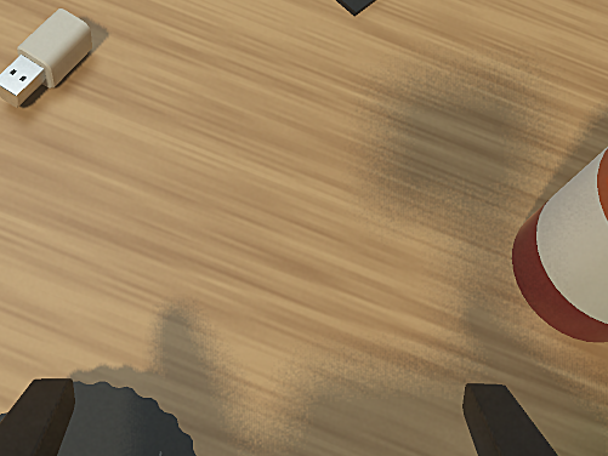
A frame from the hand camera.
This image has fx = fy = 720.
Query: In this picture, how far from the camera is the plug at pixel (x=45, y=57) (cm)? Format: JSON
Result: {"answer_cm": 19.9}
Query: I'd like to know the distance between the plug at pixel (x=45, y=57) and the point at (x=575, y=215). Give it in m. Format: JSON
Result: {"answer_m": 0.148}
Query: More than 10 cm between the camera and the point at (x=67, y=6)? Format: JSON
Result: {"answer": true}
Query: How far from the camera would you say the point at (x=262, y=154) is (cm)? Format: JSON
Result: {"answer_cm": 21.4}
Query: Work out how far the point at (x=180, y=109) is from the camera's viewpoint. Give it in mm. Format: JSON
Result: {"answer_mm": 215}
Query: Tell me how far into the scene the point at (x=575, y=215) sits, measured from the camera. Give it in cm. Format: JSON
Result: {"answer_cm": 18.4}
